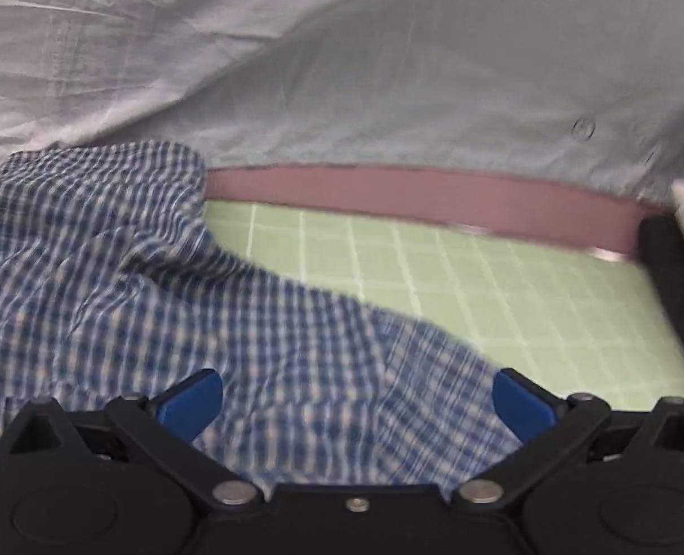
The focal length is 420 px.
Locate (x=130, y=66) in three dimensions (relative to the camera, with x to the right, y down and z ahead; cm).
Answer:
(-15.6, -15.2, 25.0)

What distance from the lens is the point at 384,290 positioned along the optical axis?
0.28 m

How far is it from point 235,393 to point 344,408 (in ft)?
0.16

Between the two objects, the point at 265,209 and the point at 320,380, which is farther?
the point at 265,209

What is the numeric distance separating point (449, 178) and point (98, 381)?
0.31m

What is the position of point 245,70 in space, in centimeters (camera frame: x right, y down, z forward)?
(-7.3, -15.3, 28.0)

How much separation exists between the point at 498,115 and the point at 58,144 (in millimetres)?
371

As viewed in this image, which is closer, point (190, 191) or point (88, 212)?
point (88, 212)

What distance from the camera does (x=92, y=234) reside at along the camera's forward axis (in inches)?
8.32

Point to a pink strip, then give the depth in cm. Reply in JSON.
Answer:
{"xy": [436, 198], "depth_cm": 35.5}

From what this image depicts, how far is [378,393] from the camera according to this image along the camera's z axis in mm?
190

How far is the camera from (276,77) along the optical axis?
28.8cm

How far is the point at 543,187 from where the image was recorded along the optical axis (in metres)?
0.37

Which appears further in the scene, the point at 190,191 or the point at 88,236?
the point at 190,191

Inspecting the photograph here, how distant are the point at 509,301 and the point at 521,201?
12.5cm

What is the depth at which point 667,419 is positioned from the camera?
6.7 centimetres

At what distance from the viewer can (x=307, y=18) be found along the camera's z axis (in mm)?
257

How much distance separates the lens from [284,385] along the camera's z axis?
18.8cm
